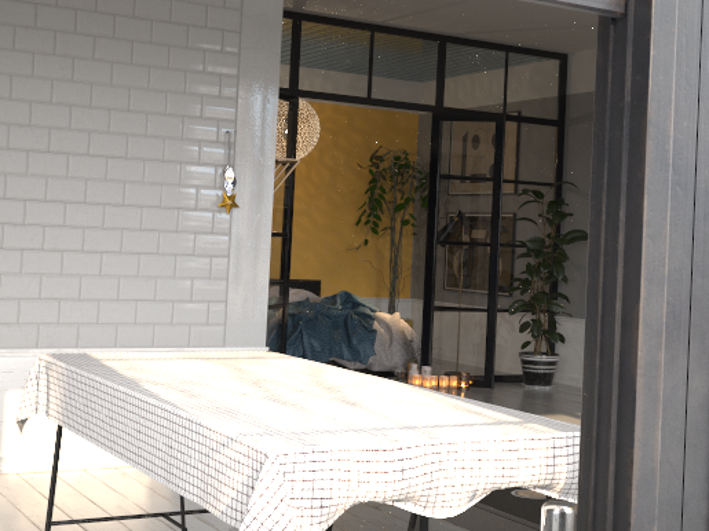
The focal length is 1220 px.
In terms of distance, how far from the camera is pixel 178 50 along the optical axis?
21.0 ft

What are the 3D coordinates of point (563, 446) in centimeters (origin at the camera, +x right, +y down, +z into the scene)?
(46, 40, 269)

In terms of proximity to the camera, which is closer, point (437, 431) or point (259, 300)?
point (437, 431)

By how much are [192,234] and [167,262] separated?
194 mm

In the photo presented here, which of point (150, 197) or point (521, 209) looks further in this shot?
point (521, 209)

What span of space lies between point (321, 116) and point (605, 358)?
1192 centimetres

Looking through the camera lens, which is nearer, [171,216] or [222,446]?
[222,446]

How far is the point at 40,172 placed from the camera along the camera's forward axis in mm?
6109

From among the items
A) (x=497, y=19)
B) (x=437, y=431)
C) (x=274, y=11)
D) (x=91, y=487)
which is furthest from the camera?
(x=497, y=19)

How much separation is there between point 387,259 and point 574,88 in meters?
3.26

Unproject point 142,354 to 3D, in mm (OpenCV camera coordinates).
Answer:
(-695, 291, 4139)

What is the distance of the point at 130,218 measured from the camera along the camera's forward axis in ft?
20.7

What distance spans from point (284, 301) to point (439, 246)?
149 centimetres

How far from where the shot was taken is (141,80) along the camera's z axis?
6311 millimetres

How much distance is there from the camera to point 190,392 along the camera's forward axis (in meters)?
3.19

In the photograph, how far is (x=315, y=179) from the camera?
1281 cm

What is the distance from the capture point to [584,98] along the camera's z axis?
10.7 metres

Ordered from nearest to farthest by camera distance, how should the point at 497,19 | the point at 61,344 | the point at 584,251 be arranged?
1. the point at 61,344
2. the point at 497,19
3. the point at 584,251

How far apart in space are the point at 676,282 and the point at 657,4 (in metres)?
0.23

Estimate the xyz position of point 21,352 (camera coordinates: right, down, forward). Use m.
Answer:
(-1.60, 0.42, 6.11)

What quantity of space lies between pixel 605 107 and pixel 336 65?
29.6 feet

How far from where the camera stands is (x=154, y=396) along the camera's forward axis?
10.1 feet

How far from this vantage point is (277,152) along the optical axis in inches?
370
